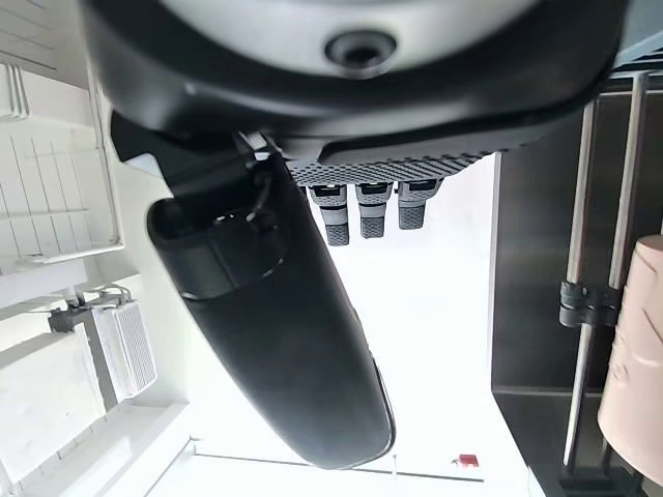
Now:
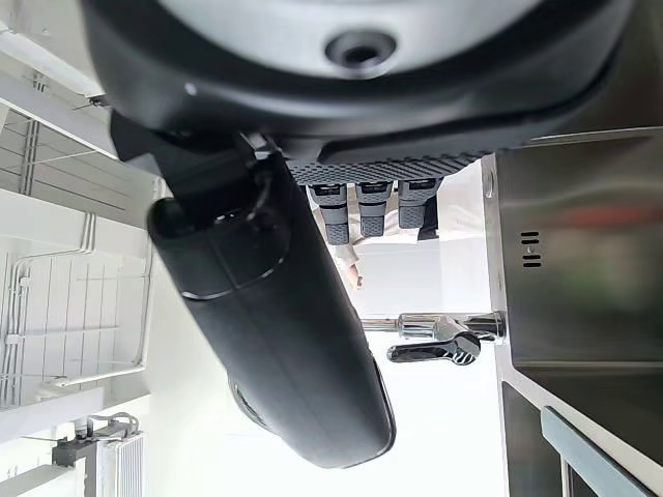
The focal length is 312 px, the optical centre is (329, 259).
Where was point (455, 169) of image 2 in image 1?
on the gripper
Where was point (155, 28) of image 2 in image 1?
on the gripper
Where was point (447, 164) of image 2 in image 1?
on the gripper
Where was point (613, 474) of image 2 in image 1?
out of view
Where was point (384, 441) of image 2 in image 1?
on the gripper
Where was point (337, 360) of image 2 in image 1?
on the gripper
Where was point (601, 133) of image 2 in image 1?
out of view
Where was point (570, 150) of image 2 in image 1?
out of view
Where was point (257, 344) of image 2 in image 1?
on the gripper
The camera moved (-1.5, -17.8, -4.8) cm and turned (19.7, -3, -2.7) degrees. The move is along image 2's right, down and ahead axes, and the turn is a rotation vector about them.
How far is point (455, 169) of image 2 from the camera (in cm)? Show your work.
Same point in image 1: it moves with the camera, so can't triangulate
Depth ≈ 8.2 cm
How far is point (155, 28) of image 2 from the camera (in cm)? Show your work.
Same point in image 1: it moves with the camera, so can't triangulate
Depth ≈ 4.0 cm
